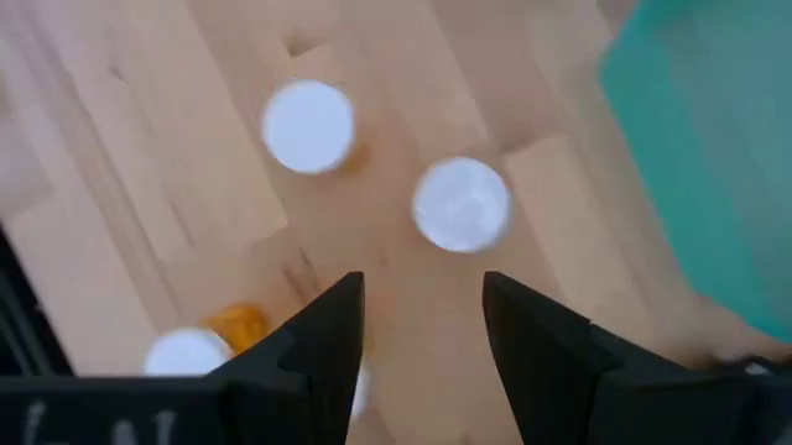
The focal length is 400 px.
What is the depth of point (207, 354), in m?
0.191
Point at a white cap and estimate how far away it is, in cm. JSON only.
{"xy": [309, 113], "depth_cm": 19.1}
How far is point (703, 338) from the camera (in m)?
0.241
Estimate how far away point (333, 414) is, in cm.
7.1
